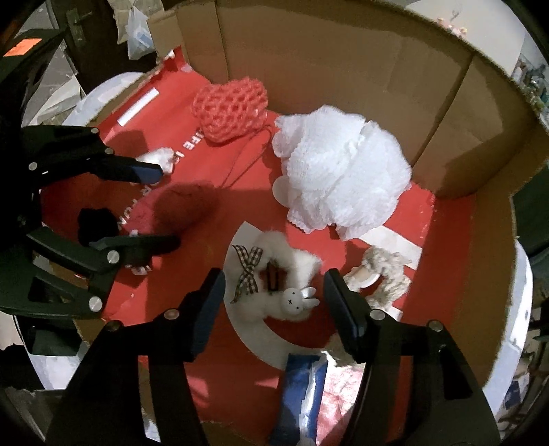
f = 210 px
**Question:** How far off is point [376, 297] from point [203, 138] in m?
**Answer:** ~0.210 metres.

**Question:** What's the straight distance from point [265, 291] over to point [122, 262] in m?
**Answer:** ~0.086 metres.

**Question:** If I drew a straight line from point [103, 136] to point [173, 113], how long would it be in m?
**Answer:** ~0.085 metres.

**Question:** distance from camera to point [122, 262] in m?
**Answer:** ~0.094 metres.

**Question:** How far away does point [376, 297] sit from the point where this was shot in m?
**Answer:** ~0.115 metres.

**Question:** Quick one: depth of point [265, 291] in m?
**Answer:** ~0.122 metres.

